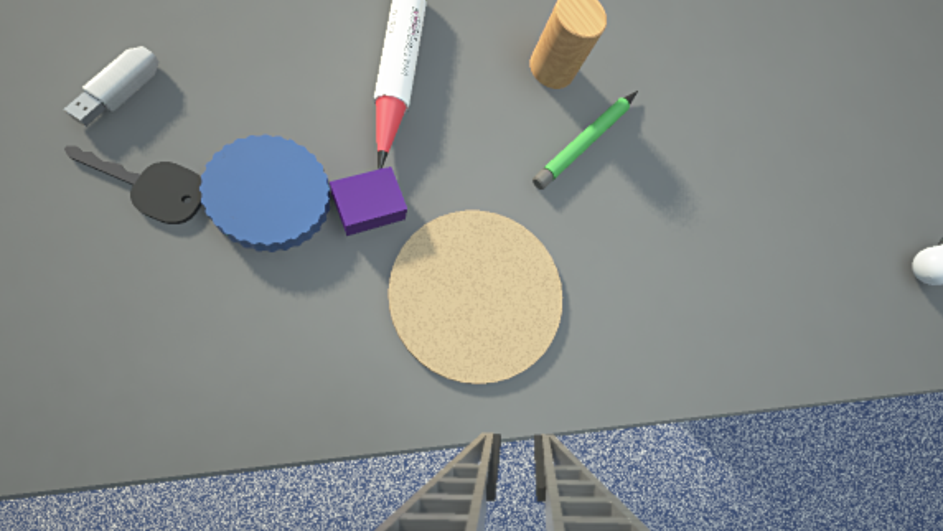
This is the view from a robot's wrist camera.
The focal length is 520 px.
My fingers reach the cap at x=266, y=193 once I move 11.7cm left, 7.9cm up and 9.2cm forward.
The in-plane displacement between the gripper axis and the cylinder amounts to 2.5cm right and 16.2cm up.
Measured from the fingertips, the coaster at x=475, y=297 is 11.7cm away.
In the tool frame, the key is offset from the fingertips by 16.6cm left, 8.2cm up and 8.7cm forward.
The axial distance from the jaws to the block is 10.1cm.
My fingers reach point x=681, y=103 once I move 10.6cm right, 14.2cm up and 19.9cm forward.
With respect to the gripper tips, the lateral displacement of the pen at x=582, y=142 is 3.6cm right.
